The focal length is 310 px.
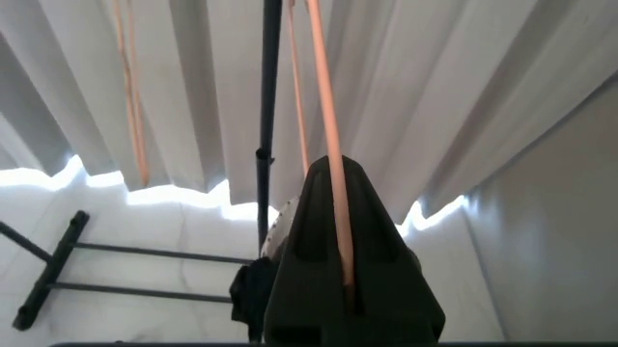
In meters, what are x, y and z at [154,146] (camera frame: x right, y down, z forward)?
(-0.538, -0.090, 1.115)

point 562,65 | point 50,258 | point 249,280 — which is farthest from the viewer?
point 50,258

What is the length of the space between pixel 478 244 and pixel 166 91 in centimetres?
136.0

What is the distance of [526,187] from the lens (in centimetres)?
115.5

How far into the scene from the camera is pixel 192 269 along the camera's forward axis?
1137 millimetres

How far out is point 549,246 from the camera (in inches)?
40.80

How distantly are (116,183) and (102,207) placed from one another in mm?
115

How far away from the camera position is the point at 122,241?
116.3 cm

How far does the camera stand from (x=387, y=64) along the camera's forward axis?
2.548 feet

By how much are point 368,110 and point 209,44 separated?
463 millimetres

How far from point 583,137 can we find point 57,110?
1718 millimetres

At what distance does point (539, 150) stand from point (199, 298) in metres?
1.327

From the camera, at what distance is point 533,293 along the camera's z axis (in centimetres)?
106.6

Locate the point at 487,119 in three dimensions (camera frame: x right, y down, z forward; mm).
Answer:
(561, -163, 951)

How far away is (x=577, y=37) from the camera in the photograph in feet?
2.477

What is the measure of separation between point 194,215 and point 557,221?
1.312 m

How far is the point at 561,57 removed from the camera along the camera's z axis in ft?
2.614

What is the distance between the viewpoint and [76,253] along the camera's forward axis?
3.666 ft

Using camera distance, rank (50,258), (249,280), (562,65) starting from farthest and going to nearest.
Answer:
(50,258) > (562,65) > (249,280)

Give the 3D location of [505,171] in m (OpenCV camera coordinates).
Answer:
(0.816, -0.003, 1.255)

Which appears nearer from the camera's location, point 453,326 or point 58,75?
point 58,75

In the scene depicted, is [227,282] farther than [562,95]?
Yes

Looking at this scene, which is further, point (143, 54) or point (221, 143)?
point (221, 143)
